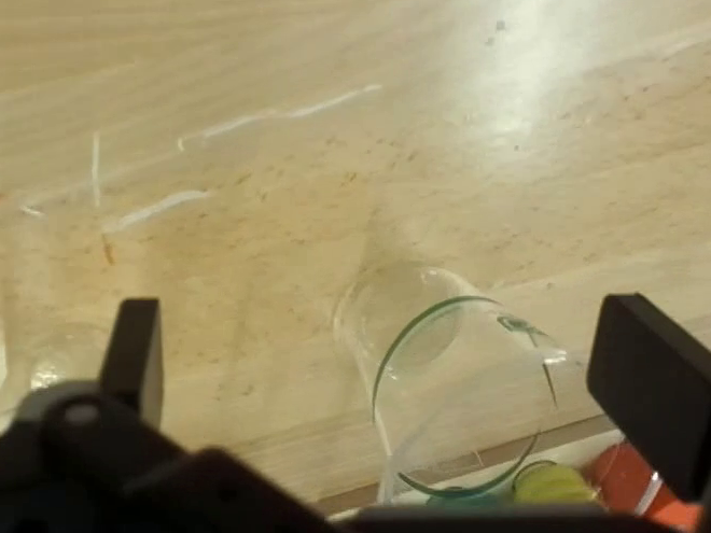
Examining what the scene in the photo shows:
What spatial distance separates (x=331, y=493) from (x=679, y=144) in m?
0.216

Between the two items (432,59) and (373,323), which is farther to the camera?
(373,323)

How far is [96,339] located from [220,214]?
72mm

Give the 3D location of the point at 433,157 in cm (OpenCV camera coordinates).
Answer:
(3.0, -4.2, 31.4)

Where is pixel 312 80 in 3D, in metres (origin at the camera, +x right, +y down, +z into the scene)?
(-0.016, -0.068, 0.287)

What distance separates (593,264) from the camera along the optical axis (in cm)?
35.8

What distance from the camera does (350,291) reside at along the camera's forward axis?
330 mm

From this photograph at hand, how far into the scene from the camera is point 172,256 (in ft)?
0.986

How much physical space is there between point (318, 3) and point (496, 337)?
0.131 metres

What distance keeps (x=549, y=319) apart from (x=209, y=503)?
296 millimetres

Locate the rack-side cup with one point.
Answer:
(456, 390)

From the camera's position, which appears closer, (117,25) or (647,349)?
(647,349)

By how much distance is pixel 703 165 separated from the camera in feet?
1.151

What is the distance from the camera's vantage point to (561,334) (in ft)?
1.214

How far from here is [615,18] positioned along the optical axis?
311 millimetres

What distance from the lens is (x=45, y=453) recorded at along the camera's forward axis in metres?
0.105

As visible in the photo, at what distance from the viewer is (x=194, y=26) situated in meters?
0.267
